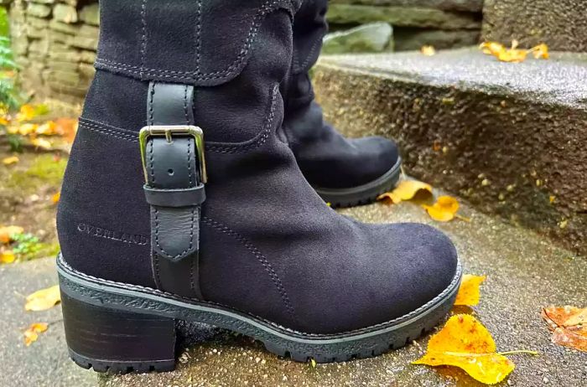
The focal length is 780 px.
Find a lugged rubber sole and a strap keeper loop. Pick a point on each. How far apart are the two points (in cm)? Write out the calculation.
Lugged rubber sole: at (154, 317), depth ~ 54.1 cm
Strap keeper loop: at (175, 196), depth ~ 50.6 cm
Gap across the image ~ 8.6 cm
Depth gap = 54.1 - 50.6 = 3.5 cm
Distance = sqrt(gap across the image**2 + depth gap**2) = sqrt(8.6**2 + 3.5**2) = 9.3 cm
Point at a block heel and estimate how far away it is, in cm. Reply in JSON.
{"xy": [117, 338], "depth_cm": 54.1}
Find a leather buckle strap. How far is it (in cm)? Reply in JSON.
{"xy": [174, 186], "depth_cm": 50.5}
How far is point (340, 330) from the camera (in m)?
0.554
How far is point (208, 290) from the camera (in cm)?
53.8
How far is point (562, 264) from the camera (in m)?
0.691
